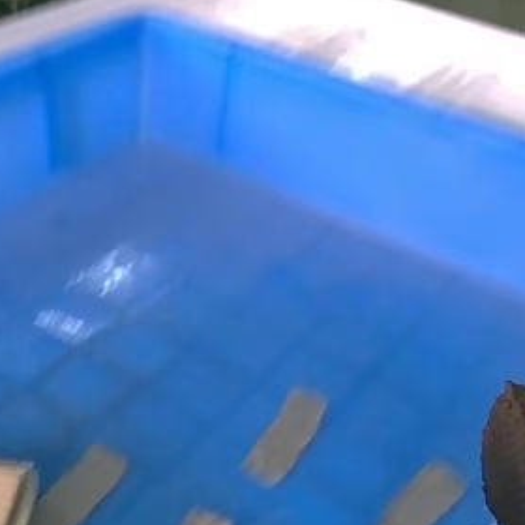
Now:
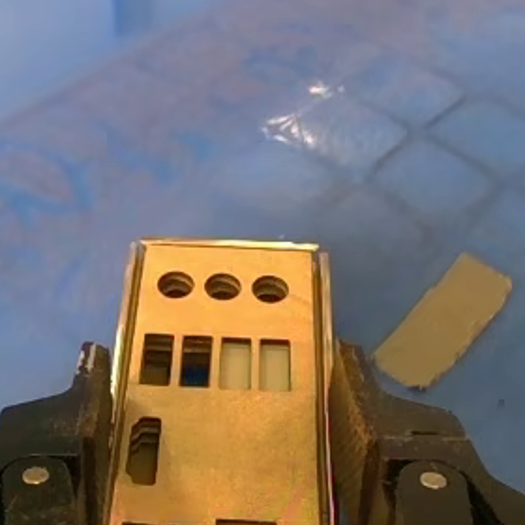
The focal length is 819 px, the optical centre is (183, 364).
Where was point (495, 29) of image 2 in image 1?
[152, 262]
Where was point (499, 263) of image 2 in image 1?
[121, 449]
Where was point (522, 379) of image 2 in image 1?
out of view
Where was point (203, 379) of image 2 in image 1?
out of view
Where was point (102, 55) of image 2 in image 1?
out of view
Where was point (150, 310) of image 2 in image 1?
out of view
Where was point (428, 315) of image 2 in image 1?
[61, 494]
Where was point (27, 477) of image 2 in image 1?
on the gripper
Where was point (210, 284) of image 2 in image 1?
out of view
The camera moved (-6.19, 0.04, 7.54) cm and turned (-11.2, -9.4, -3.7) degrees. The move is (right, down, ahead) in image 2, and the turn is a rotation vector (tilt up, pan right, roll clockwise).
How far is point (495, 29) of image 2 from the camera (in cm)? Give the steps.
In image 1: (152, 262)
Lens distortion: small
Without the rotation = (152, 262) rotated by (11.2, 9.4, 3.7) degrees = (301, 94)
Disparity in x = 301 - 495 = -194 px
Pixels from centre = 301 - 183 = 118 px
Depth = (focal length * move right - pixels from centre * move ahead) / disparity = (819 * (-6.19) - 118 * 7.54) / (-194) = (-5069.61 - 889.72) / (-194) = -5959.33 / (-194) = 30.7 cm
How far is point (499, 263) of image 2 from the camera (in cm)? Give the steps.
In image 1: (121, 449)
Lens distortion: small
Without the rotation = (121, 449) rotated by (11.2, 9.4, 3.7) degrees = (256, 288)
Disparity in x = 256 - 499 = -243 px
Pixels from centre = 256 - 183 = 73 px
Depth = (focal length * move right - pixels from centre * move ahead) / disparity = (819 * (-6.19) - 73 * 7.54) / (-243) = (-5069.61 - 550.42) / (-243) = -5620.03 / (-243) = 23.1 cm
